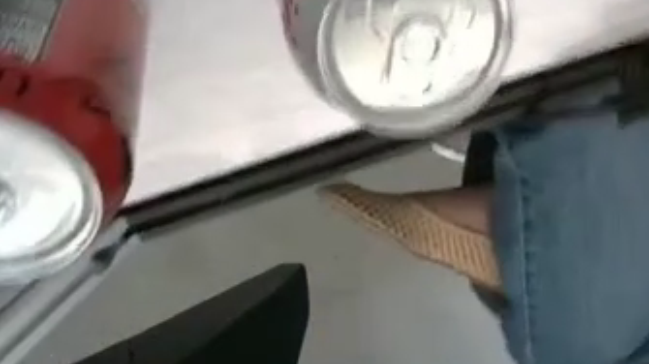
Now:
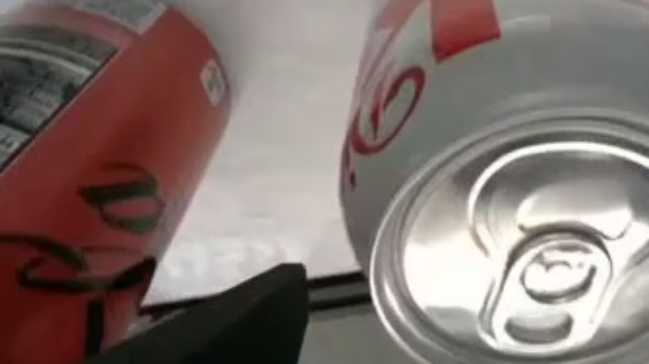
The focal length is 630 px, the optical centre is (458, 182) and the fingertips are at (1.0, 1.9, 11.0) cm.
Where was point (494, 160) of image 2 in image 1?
out of view
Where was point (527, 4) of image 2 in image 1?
out of view
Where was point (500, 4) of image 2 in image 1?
out of view
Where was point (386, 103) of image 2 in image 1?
out of view
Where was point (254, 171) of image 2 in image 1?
[176, 78]
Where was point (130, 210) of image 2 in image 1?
[121, 75]
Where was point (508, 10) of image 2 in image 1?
out of view
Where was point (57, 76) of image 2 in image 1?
out of view
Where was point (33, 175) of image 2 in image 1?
[65, 45]
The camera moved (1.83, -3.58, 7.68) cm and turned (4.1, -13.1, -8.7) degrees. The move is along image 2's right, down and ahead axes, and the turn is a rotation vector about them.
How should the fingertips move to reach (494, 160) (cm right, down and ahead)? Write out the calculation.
Same point in image 1: out of view, so can't triangulate
Depth by eye ≈ 8.2 cm
Right of the camera = (x - centre x) · depth / focal length = (494 - 458) · 8.2 / 630 = 0.5 cm
Down from the camera = (y - centre y) · depth / focal length = (160 - 182) · 8.2 / 630 = -0.3 cm
Offset = (right, down, depth) - fingertips = (0.5, -0.3, 8.2) - (1.0, 1.9, 11.0) = (-0.5, -2.2, -2.8) cm
Between the fingers? no
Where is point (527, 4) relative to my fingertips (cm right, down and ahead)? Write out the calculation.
Same point in image 1: out of view, so can't triangulate
Depth by eye ≈ 9.1 cm
Right of the camera = (x - centre x) · depth / focal length = (527 - 458) · 9.1 / 630 = 1.0 cm
Down from the camera = (y - centre y) · depth / focal length = (4 - 182) · 9.1 / 630 = -2.6 cm
Offset = (right, down, depth) - fingertips = (1.0, -2.6, 9.1) - (1.0, 1.9, 11.0) = (0.0, -4.5, -1.9) cm
Between the fingers? no
